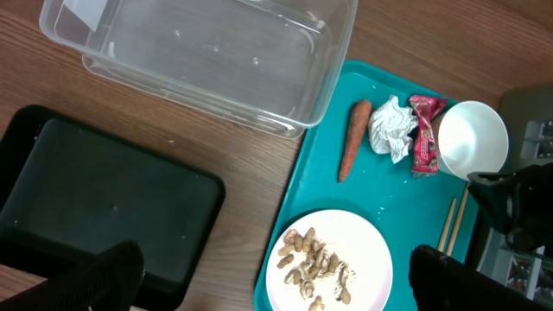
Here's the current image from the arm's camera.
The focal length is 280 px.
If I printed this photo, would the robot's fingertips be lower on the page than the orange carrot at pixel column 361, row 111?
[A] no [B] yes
B

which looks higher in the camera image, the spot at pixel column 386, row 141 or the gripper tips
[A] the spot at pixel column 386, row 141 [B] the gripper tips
A

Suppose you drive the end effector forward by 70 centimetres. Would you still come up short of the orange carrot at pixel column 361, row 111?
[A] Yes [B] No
B

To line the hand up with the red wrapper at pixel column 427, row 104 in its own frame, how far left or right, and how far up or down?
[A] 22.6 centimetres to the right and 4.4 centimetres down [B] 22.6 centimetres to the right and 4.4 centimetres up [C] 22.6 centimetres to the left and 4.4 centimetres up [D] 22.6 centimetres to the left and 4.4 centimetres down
A

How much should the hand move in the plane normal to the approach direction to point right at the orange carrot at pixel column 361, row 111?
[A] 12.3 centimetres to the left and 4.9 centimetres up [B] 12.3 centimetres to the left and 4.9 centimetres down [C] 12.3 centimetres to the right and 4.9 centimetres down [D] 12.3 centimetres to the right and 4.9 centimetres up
C

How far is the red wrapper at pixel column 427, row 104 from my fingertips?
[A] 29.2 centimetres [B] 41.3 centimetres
B

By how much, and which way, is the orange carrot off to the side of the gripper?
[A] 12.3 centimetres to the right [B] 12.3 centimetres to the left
A

